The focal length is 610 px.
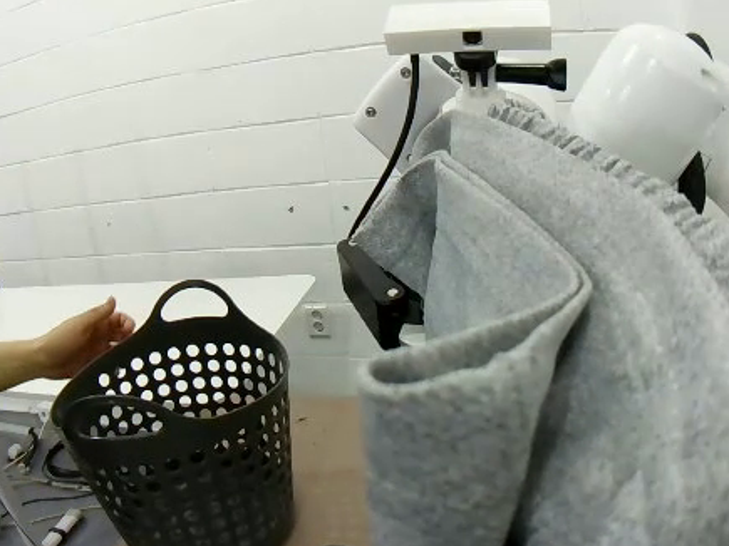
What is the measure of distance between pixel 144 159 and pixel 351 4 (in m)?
0.865

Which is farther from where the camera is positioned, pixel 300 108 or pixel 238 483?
pixel 300 108

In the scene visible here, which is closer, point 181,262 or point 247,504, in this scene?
point 247,504

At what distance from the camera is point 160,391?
0.678 meters

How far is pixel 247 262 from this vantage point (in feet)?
6.514

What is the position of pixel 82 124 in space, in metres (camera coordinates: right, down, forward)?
(-1.011, -0.535, 1.976)

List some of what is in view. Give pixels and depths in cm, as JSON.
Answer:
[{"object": "basket", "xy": [181, 448], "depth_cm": 46.5}]

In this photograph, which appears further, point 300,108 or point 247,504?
point 300,108

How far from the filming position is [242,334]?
662 mm

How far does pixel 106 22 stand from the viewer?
1844mm

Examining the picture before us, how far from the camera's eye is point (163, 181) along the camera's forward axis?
197.6cm

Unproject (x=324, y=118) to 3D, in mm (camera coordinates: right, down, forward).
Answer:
(-125, -477, 1824)

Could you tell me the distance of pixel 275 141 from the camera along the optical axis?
1.867 metres

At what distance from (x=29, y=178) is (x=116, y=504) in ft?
6.560

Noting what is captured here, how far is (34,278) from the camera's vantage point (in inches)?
87.34

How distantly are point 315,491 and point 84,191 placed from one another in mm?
1768

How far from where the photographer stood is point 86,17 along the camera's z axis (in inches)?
72.77

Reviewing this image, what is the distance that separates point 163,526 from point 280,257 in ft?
4.863
